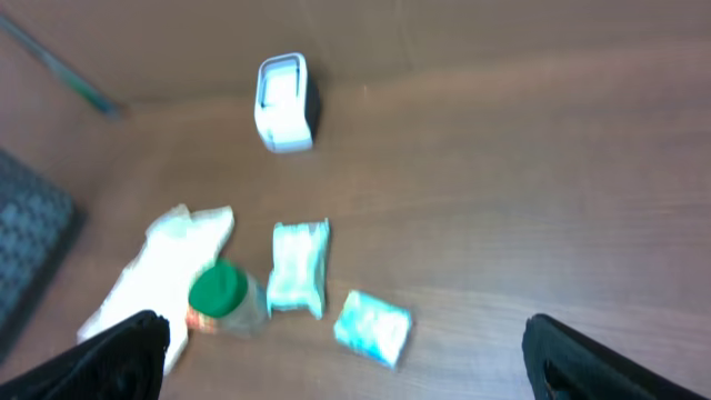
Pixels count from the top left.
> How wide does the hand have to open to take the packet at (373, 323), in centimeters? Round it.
Around 7 centimeters across.
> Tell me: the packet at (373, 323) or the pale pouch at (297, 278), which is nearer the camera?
That would be the packet.
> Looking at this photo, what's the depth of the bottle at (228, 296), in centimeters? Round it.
I'd say 39 centimeters.
